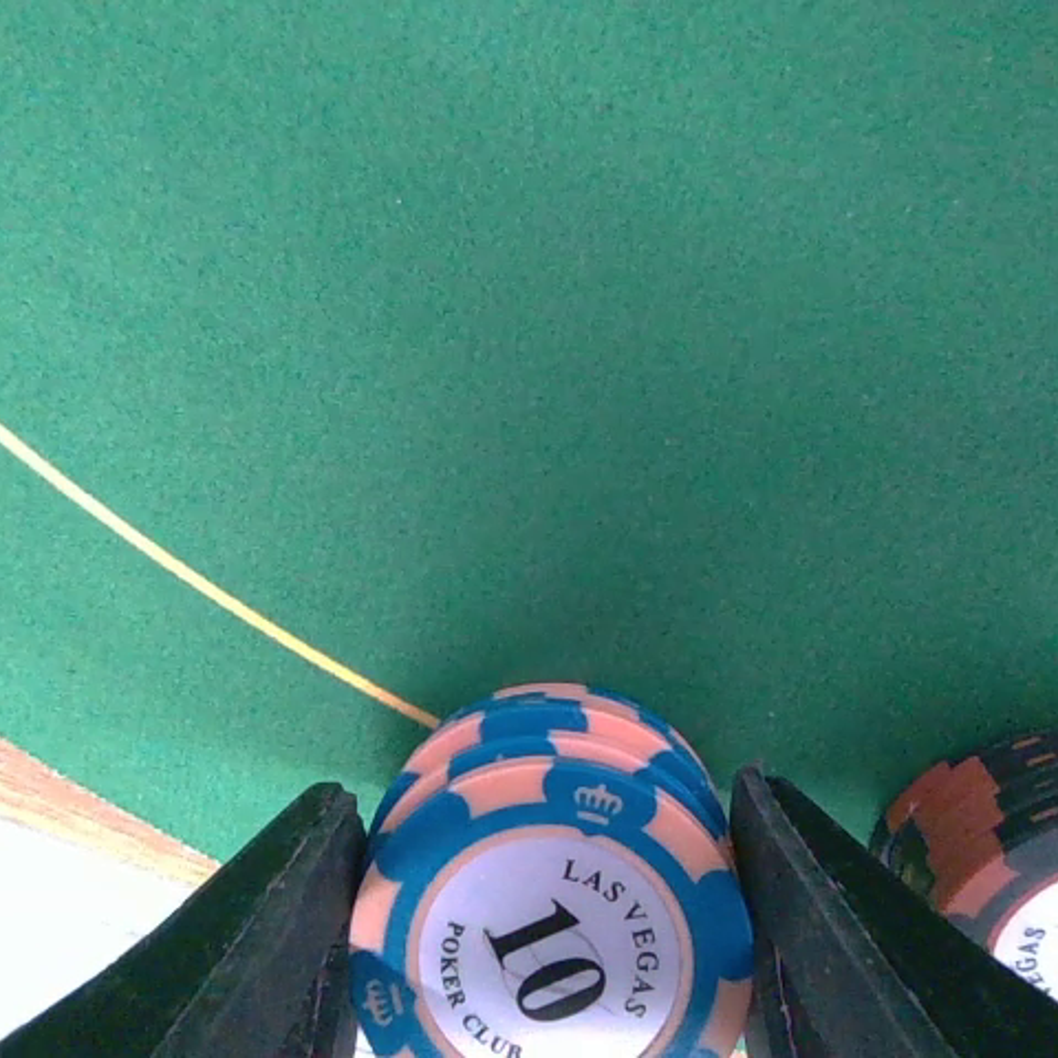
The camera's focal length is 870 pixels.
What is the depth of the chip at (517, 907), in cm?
8.5
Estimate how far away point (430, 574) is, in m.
0.093
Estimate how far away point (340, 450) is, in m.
0.088
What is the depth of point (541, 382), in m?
0.083
